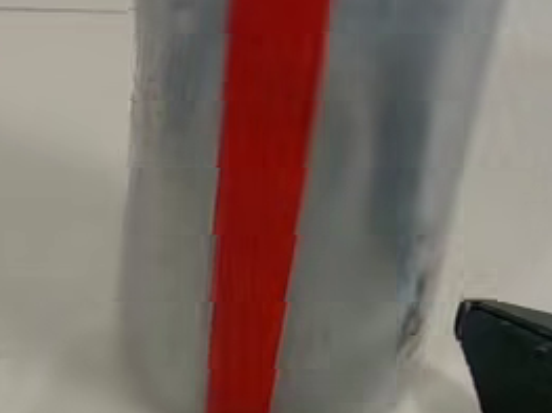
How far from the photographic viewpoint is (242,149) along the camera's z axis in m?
0.10

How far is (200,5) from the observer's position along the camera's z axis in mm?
90

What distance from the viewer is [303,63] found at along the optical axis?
3.65 inches

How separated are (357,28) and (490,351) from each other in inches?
1.57

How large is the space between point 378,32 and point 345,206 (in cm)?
2.3

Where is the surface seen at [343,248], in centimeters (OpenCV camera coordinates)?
(0.8, 0.6, 11.0)

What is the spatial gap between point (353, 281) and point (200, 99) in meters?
0.04

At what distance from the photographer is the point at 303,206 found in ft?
0.34

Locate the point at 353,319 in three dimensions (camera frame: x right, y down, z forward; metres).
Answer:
(0.011, 0.016, 0.119)

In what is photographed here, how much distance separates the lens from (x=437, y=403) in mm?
135

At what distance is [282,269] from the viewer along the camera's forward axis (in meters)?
0.11

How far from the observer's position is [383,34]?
0.09m

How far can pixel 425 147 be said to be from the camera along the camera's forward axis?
10.6 centimetres

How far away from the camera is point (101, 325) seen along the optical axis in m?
0.15

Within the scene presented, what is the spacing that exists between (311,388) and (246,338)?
0.01m

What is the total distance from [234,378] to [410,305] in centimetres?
2.8

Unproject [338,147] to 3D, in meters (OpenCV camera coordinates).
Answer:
(0.007, -0.007, 0.100)
